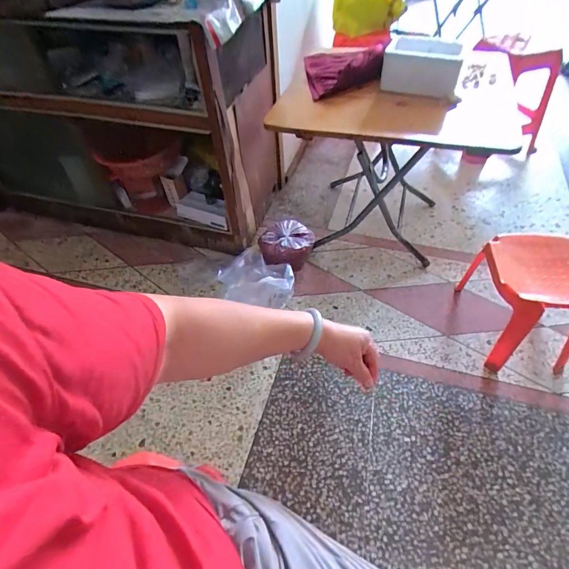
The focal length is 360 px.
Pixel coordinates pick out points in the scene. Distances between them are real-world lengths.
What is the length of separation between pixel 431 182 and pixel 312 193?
54.6 cm

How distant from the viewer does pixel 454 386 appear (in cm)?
107.1

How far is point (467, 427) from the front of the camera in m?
0.995

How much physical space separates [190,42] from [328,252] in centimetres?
84.0

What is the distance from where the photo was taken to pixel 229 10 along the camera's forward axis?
3.025 ft

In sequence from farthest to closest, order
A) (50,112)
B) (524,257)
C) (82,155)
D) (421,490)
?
1. (82,155)
2. (50,112)
3. (524,257)
4. (421,490)

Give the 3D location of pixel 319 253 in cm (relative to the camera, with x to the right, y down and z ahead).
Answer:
(14.1, -12.8, 147.5)

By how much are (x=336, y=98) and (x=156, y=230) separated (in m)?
0.920

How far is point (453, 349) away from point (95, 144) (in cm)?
146.3

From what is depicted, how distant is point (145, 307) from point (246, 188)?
1.208m

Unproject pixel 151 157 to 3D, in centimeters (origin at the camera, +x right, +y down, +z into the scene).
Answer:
(-50.4, -48.0, 136.9)

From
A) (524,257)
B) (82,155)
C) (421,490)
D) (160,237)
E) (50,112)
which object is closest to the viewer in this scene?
(421,490)

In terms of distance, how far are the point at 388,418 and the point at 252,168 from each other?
112.2 centimetres

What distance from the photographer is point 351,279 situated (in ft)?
4.483

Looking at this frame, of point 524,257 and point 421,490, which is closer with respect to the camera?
point 421,490

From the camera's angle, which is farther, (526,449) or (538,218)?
(538,218)

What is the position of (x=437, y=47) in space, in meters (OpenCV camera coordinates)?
(0.418, -0.647, 0.989)

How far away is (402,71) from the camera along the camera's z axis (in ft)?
3.439

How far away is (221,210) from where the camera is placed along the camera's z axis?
56.10 inches

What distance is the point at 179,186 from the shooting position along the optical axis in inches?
57.58

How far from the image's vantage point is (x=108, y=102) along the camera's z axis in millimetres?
1180

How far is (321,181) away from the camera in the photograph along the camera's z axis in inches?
74.12

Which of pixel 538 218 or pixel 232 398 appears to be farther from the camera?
pixel 538 218
